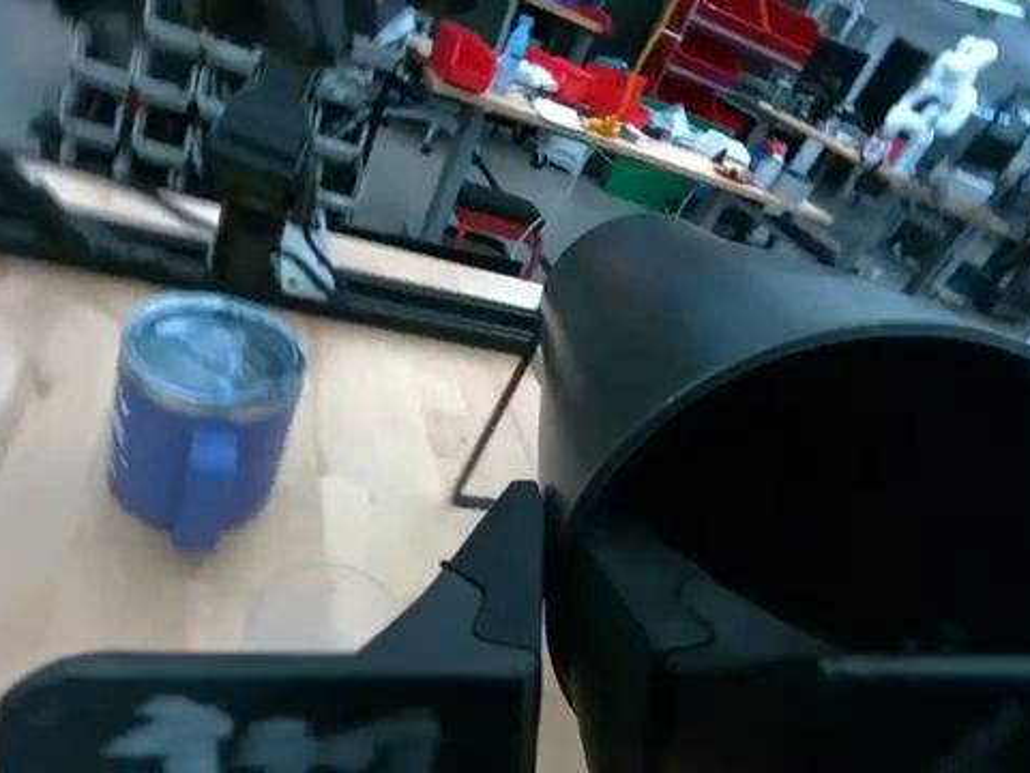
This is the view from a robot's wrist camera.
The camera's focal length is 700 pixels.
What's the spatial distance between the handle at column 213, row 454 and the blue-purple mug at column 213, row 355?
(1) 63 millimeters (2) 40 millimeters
1
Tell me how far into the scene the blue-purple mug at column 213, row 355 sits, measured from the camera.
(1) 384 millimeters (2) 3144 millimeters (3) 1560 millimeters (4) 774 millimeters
1
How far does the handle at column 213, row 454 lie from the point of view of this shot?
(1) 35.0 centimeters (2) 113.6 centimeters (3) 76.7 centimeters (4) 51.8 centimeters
1
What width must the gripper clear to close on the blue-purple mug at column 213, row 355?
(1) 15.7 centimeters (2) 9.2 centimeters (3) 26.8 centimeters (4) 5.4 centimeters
2
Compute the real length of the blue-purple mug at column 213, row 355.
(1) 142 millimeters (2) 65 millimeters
1
